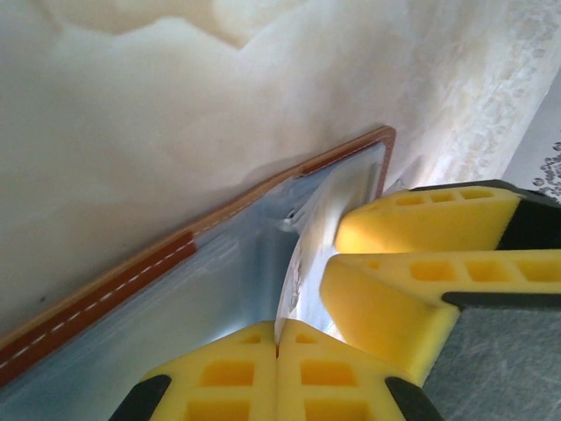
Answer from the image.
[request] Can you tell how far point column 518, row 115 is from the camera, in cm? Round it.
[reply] 37 cm
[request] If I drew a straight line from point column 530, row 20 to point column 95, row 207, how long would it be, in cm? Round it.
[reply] 30 cm
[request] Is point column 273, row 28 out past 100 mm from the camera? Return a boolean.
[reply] false
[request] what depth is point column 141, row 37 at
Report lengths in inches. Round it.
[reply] 2 in
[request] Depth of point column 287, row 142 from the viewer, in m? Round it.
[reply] 0.10 m
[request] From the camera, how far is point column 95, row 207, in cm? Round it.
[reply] 6 cm
